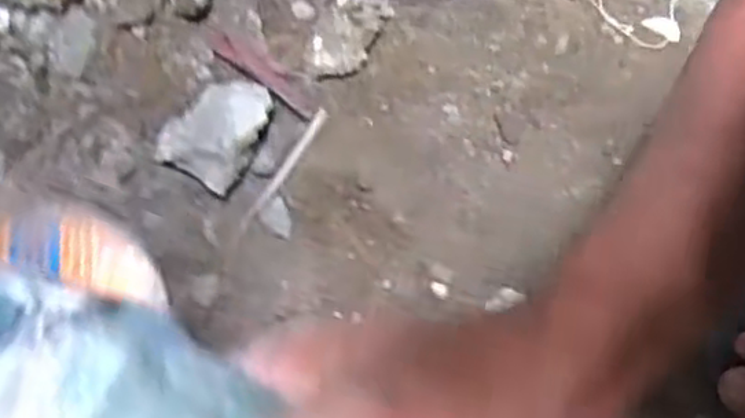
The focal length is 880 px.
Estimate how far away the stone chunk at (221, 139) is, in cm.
62.5
